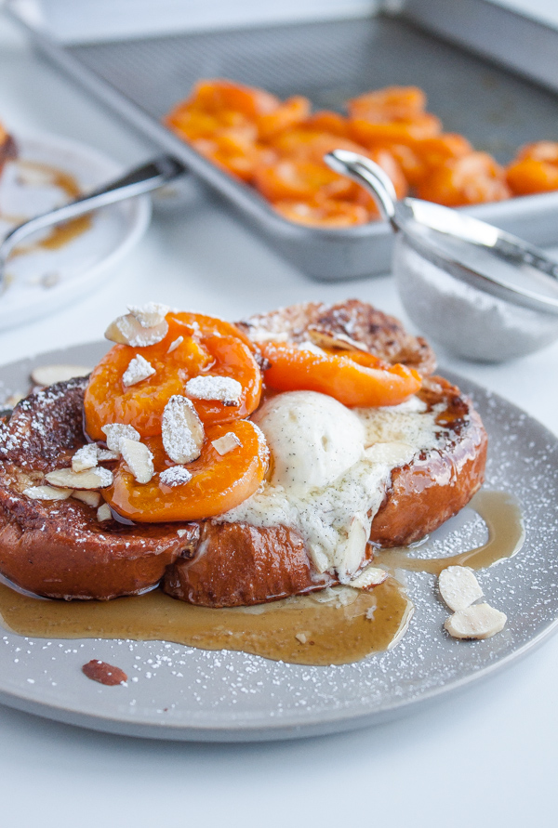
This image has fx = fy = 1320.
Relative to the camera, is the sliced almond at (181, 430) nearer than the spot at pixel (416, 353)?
yes

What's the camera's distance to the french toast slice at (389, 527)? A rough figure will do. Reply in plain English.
From the viewpoint of this photo, the french toast slice at (389, 527) is 38 centimetres away.

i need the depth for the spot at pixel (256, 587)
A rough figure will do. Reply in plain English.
The camera is separated from the spot at pixel (256, 587) by 36 centimetres.

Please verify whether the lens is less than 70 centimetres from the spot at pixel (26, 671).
yes

